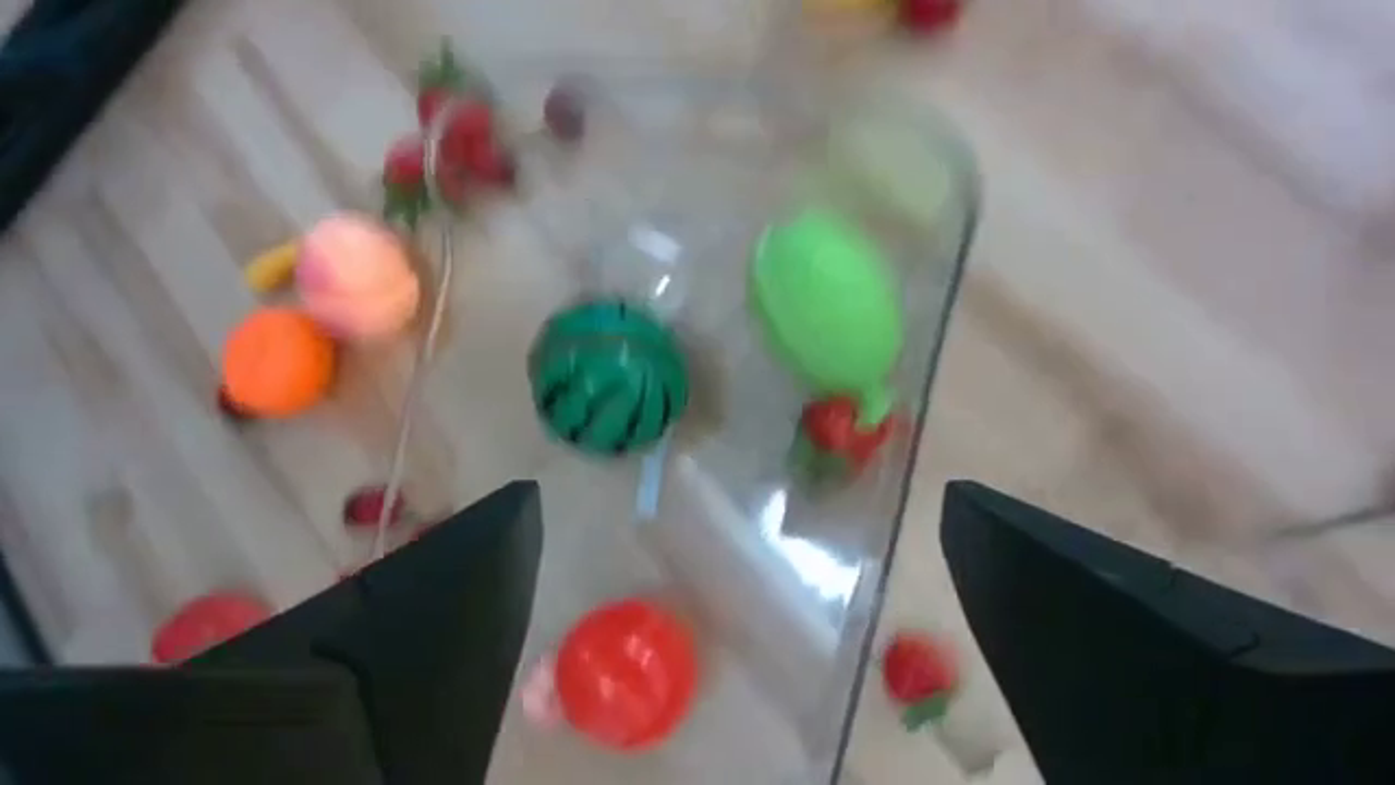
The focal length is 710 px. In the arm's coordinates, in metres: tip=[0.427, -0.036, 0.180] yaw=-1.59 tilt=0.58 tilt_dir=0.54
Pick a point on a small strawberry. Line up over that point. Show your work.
Small strawberry: at (840, 426)
Where the gripper would land: (874, 489)
Gap right in the picture: about -0.008 m
Gap up in the picture: about 0.023 m
Picture right, in the arm's axes = (cos(yaw), sin(yaw)) = (cos(-1.59), sin(-1.59)) = (-0.019, -1.000)
Picture up, in the arm's axes = (-sin(yaw), cos(yaw)) = (1.000, -0.019)
Move = gap right * picture right + gap up * picture up = -0.008 * (-0.019, -1.000) + 0.023 * (1.000, -0.019) = (0.023, 0.008) m
Target = tip + move = (0.427, -0.036) + (0.023, 0.008) = (0.450, -0.028) m
Distance to move = sqrt(0.023^2 + 0.008^2) = 0.024 m
Already lined up (within 0.02 m)? 0.024 >= 0.02, so no
